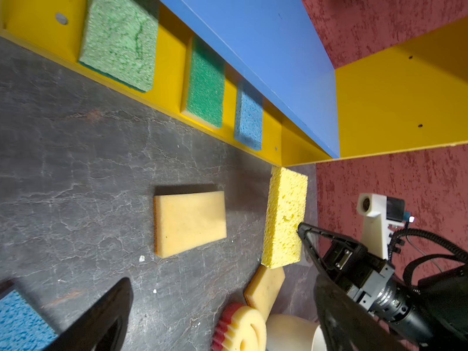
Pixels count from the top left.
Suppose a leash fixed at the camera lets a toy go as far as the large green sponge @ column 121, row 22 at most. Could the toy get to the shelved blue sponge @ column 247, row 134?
no
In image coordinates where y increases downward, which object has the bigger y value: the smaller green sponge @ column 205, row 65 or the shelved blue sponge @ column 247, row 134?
the shelved blue sponge
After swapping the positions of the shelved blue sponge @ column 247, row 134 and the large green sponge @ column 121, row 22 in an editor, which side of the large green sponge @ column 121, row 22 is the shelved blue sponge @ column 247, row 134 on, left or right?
left
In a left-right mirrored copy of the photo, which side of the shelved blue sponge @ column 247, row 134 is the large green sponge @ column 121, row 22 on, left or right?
right
